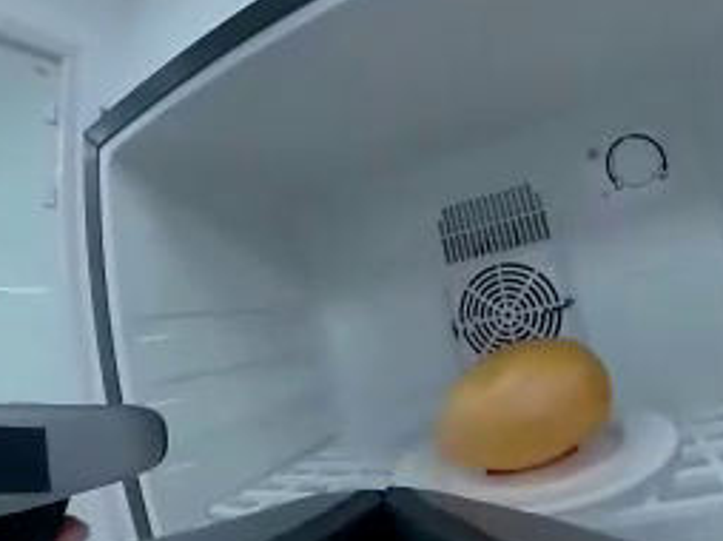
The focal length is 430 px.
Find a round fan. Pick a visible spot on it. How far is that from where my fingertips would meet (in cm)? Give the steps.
Where the fingertips would meet: pixel (366, 482), depth ≈ 10.7 cm
Round fan: pixel (513, 303), depth ≈ 33.5 cm
Forward = object depth - fingertip depth = 33.5 - 10.7 = 22.8 cm
Right of the fingertips ≈ 10.3 cm
Down from the fingertips ≈ -3.5 cm
Straight-line distance = √(forward² + right² + down²) = √(22.8² + 10.3² + (-3.5)²) = 25.3 cm
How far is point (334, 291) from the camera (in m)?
0.409
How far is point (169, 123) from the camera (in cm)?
22.6
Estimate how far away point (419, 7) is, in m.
0.176
